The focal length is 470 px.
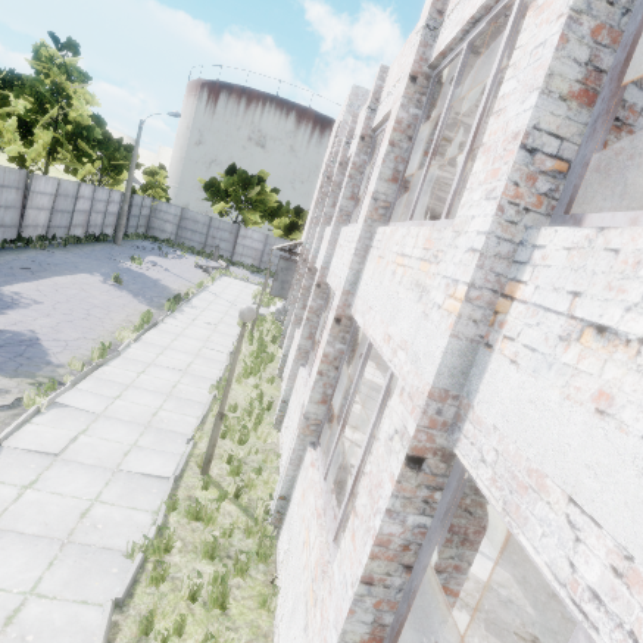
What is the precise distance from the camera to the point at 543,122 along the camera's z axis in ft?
8.07

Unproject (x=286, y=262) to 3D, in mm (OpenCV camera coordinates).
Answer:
(-1866, -3146, 26257)

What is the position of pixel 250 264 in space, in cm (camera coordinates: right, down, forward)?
(-726, -584, 5028)

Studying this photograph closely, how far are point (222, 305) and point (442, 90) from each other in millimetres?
20803

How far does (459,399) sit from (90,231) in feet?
122

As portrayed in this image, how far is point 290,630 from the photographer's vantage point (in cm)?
514

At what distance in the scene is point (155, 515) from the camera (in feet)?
25.0

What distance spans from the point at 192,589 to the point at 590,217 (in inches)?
251

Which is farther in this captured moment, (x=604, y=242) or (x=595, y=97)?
(x=595, y=97)

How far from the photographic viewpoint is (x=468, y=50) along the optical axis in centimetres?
533

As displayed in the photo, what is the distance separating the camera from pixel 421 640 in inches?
120

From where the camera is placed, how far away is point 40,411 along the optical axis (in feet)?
32.1

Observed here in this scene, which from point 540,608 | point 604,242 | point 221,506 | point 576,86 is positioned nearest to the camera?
point 604,242

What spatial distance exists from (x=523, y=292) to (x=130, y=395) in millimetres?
11185

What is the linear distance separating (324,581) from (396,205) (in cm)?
494

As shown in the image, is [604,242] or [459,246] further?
[459,246]

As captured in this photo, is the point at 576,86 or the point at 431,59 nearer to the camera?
the point at 576,86

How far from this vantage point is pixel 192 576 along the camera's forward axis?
6067 millimetres

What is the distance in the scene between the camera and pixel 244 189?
4894cm

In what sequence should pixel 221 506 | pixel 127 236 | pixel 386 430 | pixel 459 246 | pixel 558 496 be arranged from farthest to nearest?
pixel 127 236, pixel 221 506, pixel 386 430, pixel 459 246, pixel 558 496

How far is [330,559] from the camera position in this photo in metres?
4.78

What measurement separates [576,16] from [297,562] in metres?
5.87

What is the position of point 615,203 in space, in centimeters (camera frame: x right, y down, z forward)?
(163, -64, 256)
